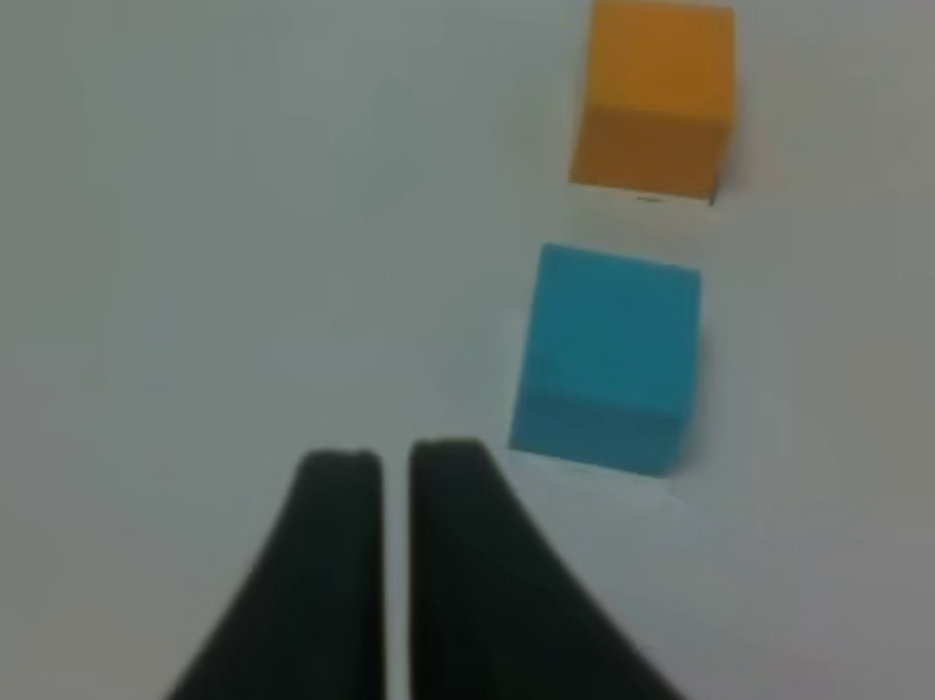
The camera depth at the orange cube at pixel (657, 114) is three hundred ninety-three millimetres.
Compared with the fingertips, the cyan-blue block at pixel (609, 371) sits off to the side by sixty-five millimetres to the right.
From the viewpoint of this photo, the cyan-blue block at pixel (609, 371) is three hundred fifty millimetres away.
Centering the tool tip on the orange cube at pixel (657, 114) calls for a sideways translation of eighty-seven millimetres to the right.
